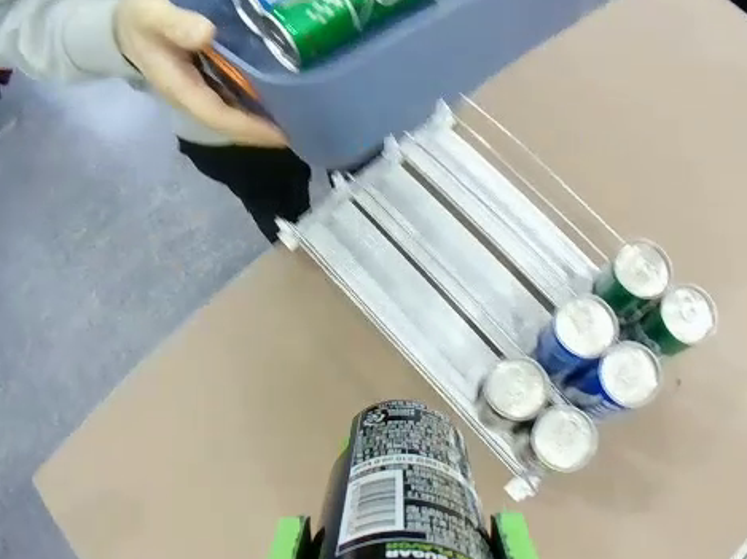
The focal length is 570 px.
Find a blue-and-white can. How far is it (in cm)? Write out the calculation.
Location: (580, 332)
Edges: (553, 317), (597, 358)
Apparent size = √((597 - 553)² + (358 - 317)²) = 60 px
True size ≈ 4.8 cm
Depth = focal length · true size / apparent size = 570 · 4.8 / 60 = 45.6 cm
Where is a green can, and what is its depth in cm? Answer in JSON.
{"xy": [682, 320], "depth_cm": 43.3}
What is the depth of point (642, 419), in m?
0.559
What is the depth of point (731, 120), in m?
0.622
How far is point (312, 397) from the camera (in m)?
0.581
